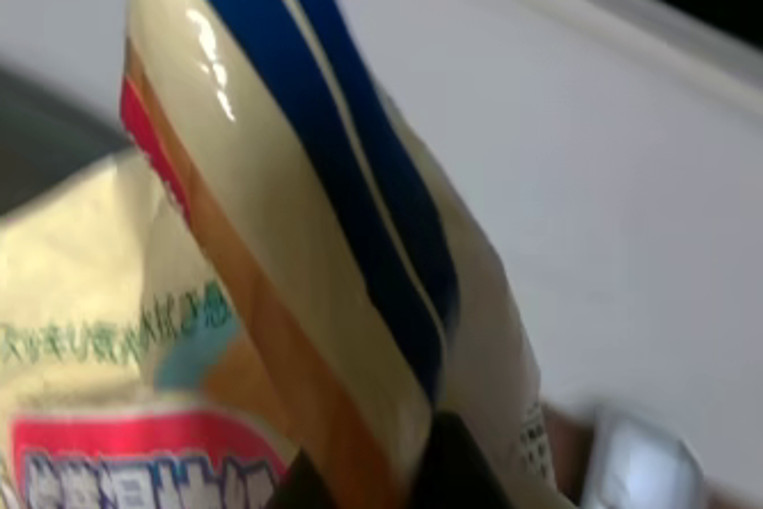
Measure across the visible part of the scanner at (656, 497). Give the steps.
Real span ≈ 9.6 cm
Edges: (586, 485), (705, 507)
Span in pixels = √((705 - 586)² + (507 - 485)²) = 121 px
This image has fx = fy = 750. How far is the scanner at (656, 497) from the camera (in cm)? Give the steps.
Depth = focal length × real span / span in pixels = 750 × 9.6 / 121 = 59.5 cm
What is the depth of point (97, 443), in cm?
14.0
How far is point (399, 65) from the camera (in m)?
0.55
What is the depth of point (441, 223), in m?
0.09
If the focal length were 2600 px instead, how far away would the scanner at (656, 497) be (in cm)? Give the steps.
Depth = focal length × real span / span in pixels = 2600 × 9.6 / 121 = 206.3 cm
